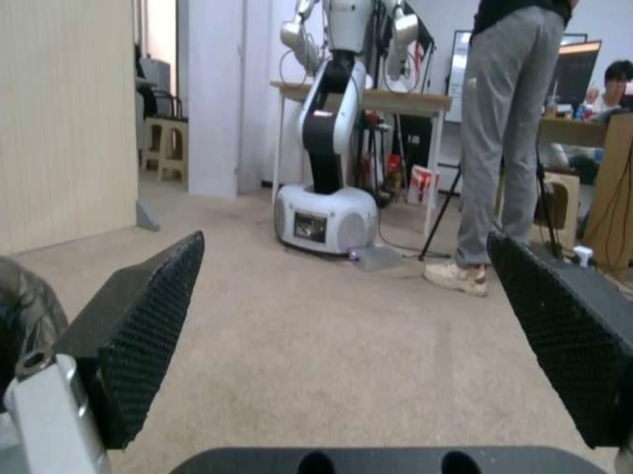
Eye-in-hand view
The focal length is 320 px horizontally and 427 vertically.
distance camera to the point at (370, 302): 1.12 metres
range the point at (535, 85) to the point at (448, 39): 2.31 metres
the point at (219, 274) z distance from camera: 1.17 metres
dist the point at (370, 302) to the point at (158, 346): 1.06 metres
